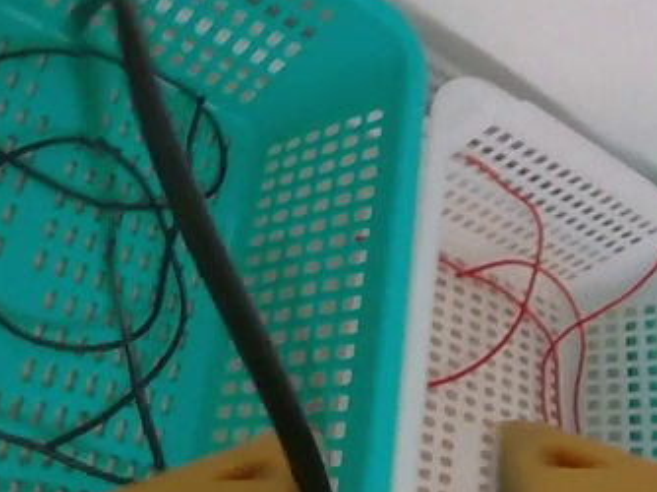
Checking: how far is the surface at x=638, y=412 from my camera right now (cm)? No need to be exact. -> It's roughly 49 cm from the lens.
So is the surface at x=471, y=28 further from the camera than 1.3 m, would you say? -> No.
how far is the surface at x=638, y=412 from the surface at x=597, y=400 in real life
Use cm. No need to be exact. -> Close to 3 cm.
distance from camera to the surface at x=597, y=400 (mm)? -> About 514 mm from the camera.
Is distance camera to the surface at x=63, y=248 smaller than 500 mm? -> Yes.
